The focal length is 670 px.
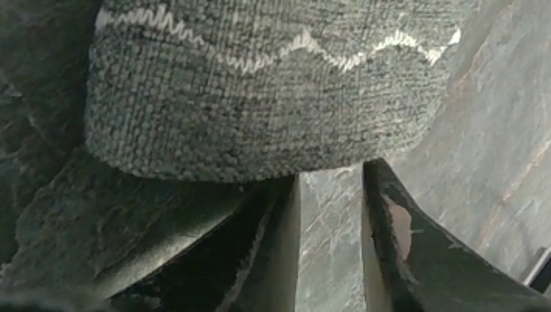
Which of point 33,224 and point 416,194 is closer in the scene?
point 33,224

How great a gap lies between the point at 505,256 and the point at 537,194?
0.039m

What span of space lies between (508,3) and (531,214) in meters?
0.178

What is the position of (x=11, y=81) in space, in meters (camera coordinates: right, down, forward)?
(-0.035, -0.010, 0.093)

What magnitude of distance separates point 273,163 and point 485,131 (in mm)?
167

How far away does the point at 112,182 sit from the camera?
115 millimetres

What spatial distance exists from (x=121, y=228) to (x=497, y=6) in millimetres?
147

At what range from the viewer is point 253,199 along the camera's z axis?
0.389 feet

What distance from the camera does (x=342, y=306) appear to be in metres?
0.210

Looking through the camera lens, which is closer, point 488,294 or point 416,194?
point 488,294

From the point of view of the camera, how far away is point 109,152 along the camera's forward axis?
0.092 m

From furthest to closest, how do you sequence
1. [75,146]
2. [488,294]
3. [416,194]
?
[416,194] > [75,146] > [488,294]

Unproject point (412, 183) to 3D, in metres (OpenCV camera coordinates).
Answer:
(0.044, 0.009, 0.215)

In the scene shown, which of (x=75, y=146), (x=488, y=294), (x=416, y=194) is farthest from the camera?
(x=416, y=194)

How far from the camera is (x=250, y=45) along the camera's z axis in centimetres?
9.0

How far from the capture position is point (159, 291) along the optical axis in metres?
0.082

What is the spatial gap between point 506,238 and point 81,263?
271mm

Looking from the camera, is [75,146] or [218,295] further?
[75,146]

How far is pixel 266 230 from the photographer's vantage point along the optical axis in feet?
0.338

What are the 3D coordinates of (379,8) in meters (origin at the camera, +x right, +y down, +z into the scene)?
(0.017, -0.024, 0.105)

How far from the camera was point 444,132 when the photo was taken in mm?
219

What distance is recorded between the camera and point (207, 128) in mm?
93

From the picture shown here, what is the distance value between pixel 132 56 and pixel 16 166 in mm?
27
